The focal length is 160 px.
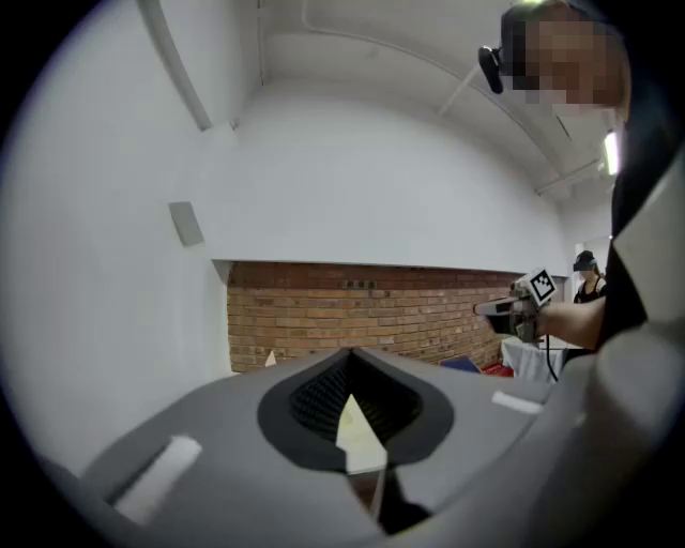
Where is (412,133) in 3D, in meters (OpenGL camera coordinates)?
(0.538, 1.090, -0.968)

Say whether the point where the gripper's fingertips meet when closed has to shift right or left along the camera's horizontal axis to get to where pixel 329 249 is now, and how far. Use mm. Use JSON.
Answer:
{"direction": "left", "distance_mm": 80}

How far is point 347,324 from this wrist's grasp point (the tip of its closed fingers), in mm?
859

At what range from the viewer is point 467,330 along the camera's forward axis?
1066 mm

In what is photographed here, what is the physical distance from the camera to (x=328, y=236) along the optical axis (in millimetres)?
799

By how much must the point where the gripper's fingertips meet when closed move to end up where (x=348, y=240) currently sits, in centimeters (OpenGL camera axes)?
(1.6, 21.9, -70.4)

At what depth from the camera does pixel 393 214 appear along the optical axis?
86.7cm

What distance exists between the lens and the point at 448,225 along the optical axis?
93.2 cm

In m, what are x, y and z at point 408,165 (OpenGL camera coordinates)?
(0.434, 0.720, -0.923)

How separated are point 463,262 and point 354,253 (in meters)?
0.755

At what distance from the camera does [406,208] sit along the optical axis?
0.885 meters

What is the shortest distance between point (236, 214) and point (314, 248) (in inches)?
18.23

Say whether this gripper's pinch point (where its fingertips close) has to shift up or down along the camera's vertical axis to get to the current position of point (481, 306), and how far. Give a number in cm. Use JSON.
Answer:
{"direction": "down", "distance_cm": 2.5}

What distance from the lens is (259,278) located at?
87.5 centimetres

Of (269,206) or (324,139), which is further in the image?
(324,139)

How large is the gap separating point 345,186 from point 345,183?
0.072 ft

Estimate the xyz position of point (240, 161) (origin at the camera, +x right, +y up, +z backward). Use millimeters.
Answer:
(-618, 668, -753)

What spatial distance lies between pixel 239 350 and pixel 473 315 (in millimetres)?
1715

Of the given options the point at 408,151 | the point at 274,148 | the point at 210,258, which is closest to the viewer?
the point at 210,258

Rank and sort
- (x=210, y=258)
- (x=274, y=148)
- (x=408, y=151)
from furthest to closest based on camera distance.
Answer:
1. (x=408, y=151)
2. (x=274, y=148)
3. (x=210, y=258)

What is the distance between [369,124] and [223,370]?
1.869 metres

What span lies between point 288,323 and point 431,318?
94.5cm

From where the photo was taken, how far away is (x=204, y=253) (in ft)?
2.213

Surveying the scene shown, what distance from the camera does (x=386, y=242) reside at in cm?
84.7

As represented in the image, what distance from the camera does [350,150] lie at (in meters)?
0.866

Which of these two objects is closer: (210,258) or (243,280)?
(210,258)
